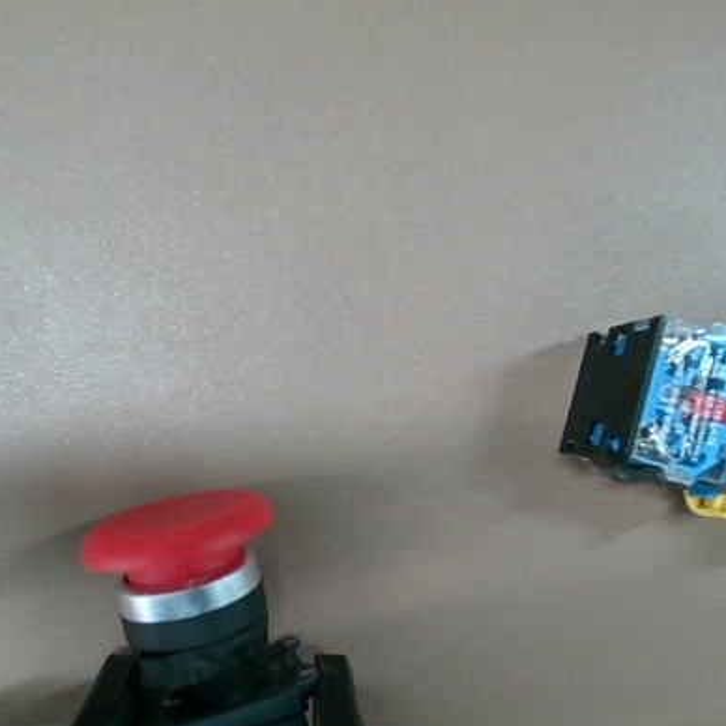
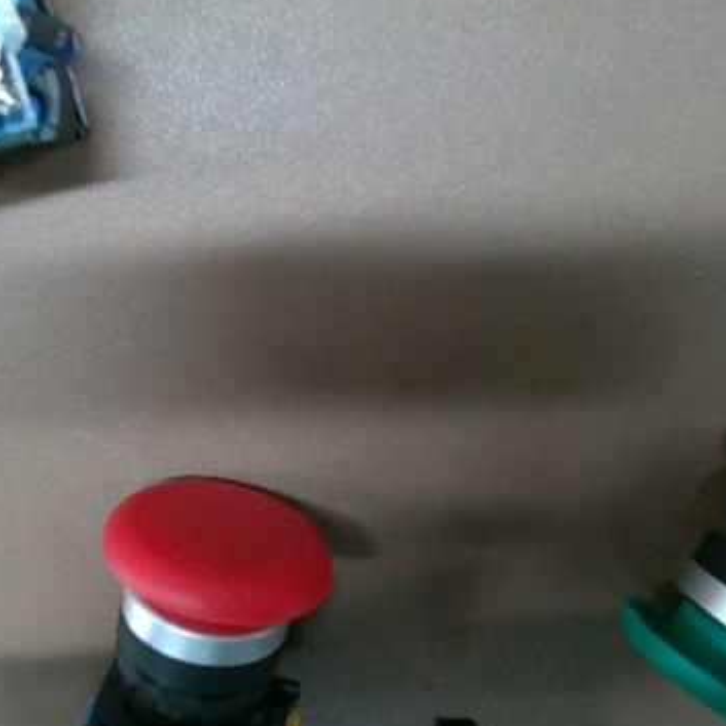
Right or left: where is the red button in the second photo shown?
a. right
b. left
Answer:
b
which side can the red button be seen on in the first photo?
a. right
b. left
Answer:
b
